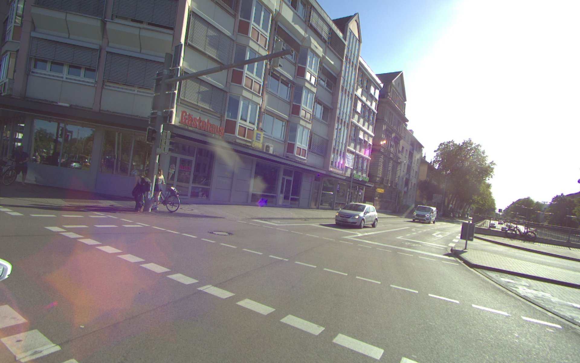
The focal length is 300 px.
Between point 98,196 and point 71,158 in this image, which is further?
point 71,158

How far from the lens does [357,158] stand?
36294mm

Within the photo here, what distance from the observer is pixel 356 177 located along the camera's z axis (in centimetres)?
3320

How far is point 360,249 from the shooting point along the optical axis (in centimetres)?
999

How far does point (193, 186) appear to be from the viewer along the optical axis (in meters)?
17.0

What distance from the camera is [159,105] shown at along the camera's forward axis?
11872 mm

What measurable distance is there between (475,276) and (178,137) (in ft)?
43.8

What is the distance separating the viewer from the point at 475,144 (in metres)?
74.1

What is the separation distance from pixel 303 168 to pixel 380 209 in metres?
24.3

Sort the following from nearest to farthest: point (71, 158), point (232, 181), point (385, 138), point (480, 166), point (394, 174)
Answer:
point (232, 181) → point (71, 158) → point (385, 138) → point (394, 174) → point (480, 166)

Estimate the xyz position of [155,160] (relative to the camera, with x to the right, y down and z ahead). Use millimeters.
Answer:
(-5437, -1115, 11939)

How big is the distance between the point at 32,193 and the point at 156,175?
4.64 metres

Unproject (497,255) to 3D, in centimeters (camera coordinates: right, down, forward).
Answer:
(941, 288, 1362)

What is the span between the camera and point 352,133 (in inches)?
1313

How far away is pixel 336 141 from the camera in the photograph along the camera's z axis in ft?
97.3

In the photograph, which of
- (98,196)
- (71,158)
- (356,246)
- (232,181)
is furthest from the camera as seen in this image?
(71,158)

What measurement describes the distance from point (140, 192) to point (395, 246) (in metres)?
10.0

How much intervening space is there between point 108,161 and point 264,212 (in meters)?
12.7

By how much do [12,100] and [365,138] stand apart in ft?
104

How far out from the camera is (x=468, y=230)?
519 inches

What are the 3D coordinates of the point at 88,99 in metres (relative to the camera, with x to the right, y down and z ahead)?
(-9.66, -4.16, 14.24)

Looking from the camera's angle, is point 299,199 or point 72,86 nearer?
point 72,86

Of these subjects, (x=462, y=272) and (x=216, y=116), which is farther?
(x=216, y=116)
